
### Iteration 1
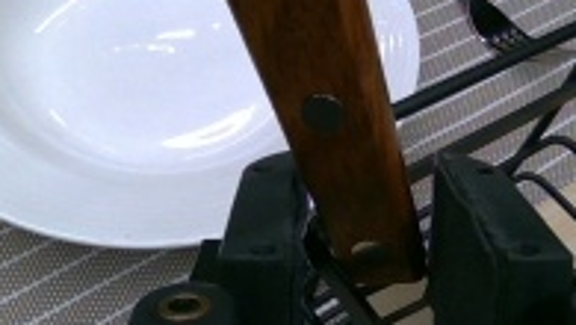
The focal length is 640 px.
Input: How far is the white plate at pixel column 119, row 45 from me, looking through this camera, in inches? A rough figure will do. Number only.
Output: 11
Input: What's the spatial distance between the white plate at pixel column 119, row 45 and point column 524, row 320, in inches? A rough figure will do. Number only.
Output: 10
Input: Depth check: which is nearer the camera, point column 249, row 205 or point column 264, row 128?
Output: point column 249, row 205

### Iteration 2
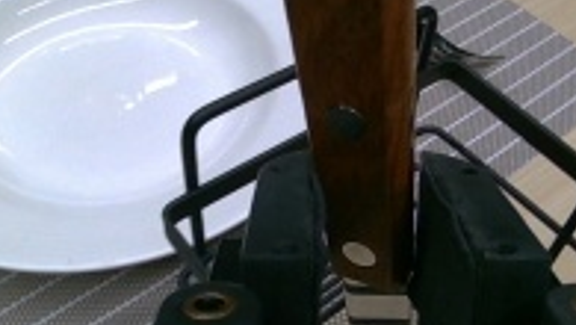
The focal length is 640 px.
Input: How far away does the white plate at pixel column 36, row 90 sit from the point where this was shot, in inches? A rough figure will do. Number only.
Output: 12
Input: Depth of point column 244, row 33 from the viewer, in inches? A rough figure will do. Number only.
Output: 13
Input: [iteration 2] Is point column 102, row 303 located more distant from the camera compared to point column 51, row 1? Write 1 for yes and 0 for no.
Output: 0
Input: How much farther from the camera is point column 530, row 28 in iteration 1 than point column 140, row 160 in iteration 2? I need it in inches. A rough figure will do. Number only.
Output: 2
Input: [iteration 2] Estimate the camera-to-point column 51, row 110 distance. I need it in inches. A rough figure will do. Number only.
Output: 12
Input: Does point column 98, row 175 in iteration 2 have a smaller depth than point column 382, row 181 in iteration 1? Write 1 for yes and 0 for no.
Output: 0
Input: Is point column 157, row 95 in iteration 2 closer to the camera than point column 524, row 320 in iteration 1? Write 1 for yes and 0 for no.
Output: 0
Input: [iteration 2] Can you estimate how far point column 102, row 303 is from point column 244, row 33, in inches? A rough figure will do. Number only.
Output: 6
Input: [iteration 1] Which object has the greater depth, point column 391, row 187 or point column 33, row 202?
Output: point column 33, row 202
